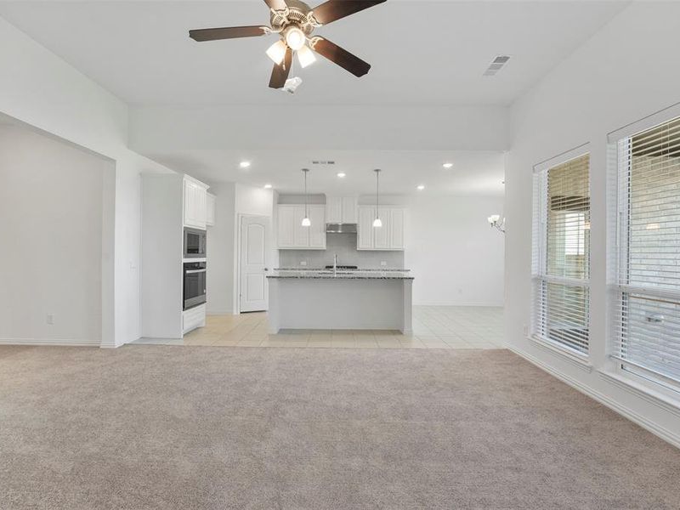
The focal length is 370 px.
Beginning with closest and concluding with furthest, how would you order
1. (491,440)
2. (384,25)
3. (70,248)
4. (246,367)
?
(491,440), (384,25), (246,367), (70,248)

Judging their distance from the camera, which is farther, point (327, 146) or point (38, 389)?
point (327, 146)

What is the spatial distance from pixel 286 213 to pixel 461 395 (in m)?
6.15

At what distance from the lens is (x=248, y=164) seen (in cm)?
580

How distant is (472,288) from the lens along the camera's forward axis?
8791 mm

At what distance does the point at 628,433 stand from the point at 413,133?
12.1ft

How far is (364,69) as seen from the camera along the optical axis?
247cm

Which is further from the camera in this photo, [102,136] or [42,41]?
[102,136]

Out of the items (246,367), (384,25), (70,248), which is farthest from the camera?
(70,248)

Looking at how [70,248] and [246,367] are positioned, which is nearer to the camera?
[246,367]

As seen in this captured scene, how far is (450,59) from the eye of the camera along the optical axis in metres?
3.54

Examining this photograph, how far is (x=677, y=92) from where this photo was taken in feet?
7.85

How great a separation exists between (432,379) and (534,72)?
3.29 m

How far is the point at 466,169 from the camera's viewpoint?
19.9 ft

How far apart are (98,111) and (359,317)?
14.2 feet

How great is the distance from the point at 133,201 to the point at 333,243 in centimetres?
472

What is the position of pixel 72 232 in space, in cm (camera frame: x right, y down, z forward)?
(-337, -28, 459)

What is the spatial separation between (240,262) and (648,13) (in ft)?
21.6

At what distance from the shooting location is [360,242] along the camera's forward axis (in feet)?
27.8

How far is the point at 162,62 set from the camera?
3649 millimetres

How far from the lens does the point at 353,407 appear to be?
286 centimetres

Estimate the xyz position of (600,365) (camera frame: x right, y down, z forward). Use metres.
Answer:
(2.15, 0.91, 3.06)

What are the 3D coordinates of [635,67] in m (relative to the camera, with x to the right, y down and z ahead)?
(2.17, -1.38, 2.73)
